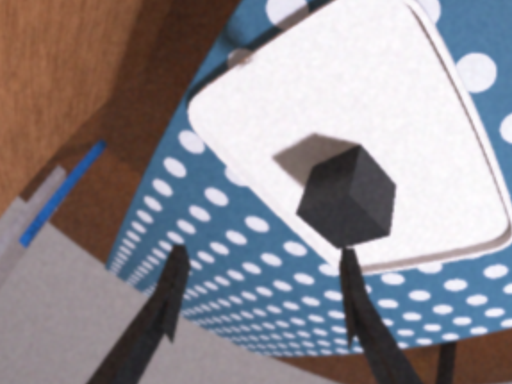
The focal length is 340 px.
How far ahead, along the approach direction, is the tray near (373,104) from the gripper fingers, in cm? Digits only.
12.5
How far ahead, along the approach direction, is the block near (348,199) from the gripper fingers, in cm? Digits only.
8.5
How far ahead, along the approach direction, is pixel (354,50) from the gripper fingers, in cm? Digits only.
12.2
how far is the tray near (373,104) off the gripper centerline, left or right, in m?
right 0.069
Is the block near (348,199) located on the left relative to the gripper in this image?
No.
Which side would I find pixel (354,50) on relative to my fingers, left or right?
right
